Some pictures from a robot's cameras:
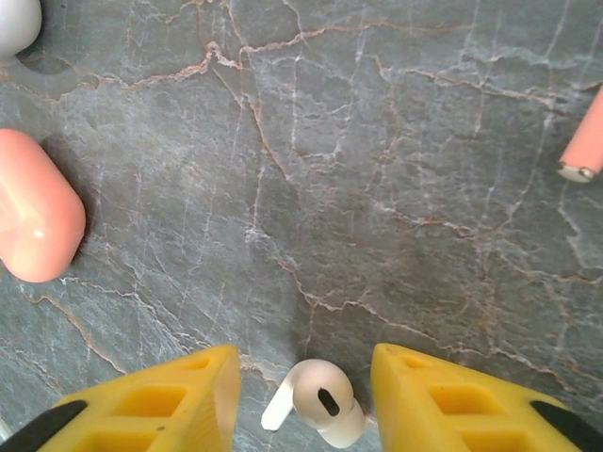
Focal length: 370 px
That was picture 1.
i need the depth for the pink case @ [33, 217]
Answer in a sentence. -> The z-distance from the camera to the pink case @ [33, 217] is 13.3 centimeters.
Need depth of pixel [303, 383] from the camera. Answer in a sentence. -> The distance from the camera to pixel [303, 383] is 9.0 centimeters.
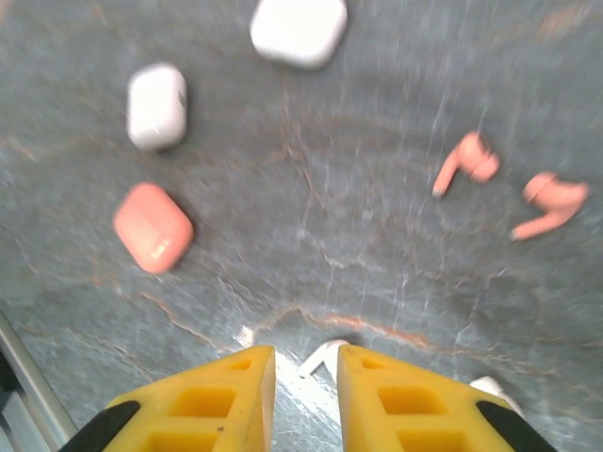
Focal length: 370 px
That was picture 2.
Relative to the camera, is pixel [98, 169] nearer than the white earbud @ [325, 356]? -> no
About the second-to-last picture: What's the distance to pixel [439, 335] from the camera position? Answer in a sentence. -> Measured from the camera, pixel [439, 335] is 8.5 centimeters away.
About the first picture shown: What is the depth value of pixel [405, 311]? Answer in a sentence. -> From the lens, pixel [405, 311] is about 8.8 centimeters away.
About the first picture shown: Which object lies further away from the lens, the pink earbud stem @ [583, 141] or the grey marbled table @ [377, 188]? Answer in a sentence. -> In terms of distance to the camera, between the pink earbud stem @ [583, 141] and the grey marbled table @ [377, 188] the larger belongs to the grey marbled table.
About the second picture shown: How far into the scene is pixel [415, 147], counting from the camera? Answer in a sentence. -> Along the camera's viewing axis, pixel [415, 147] is 19.3 centimeters out.
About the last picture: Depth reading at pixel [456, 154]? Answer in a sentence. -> From the look of it, pixel [456, 154] is 17.5 centimeters from the camera.
